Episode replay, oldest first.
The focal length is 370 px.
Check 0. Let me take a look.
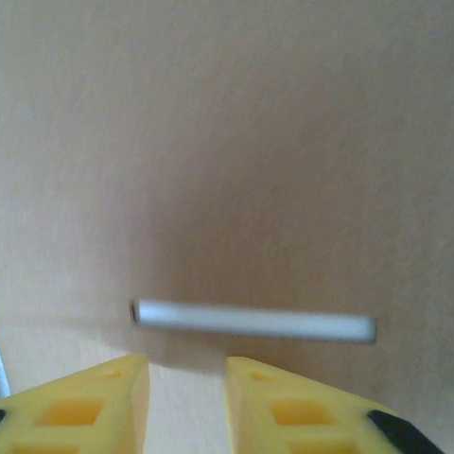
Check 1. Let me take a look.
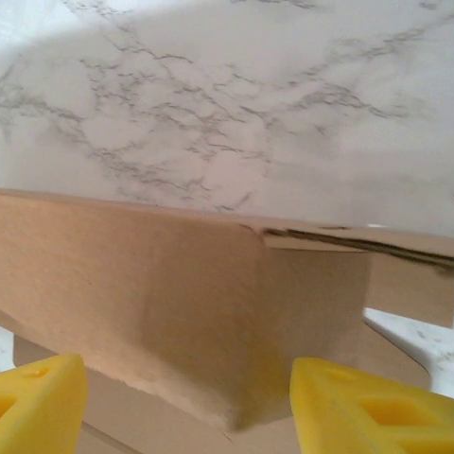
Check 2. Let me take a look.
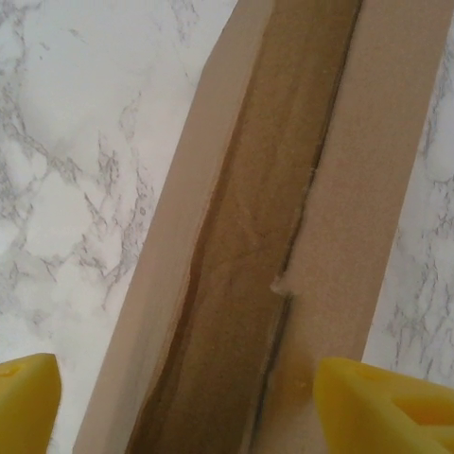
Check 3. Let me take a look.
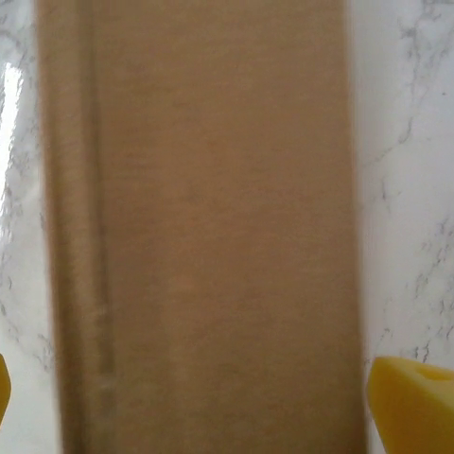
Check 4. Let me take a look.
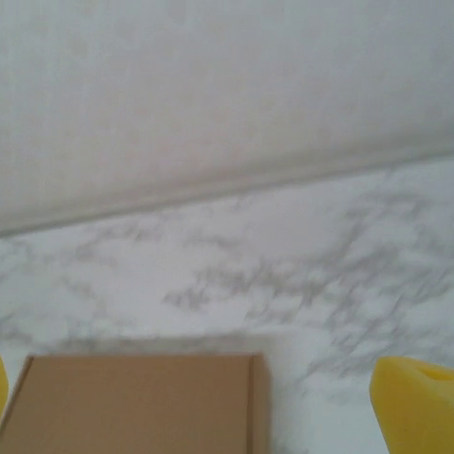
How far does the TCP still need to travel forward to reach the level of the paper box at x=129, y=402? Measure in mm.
About 190 mm along the axis.

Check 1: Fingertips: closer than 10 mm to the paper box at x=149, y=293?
No.

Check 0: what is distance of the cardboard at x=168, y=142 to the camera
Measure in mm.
83 mm, roughly.

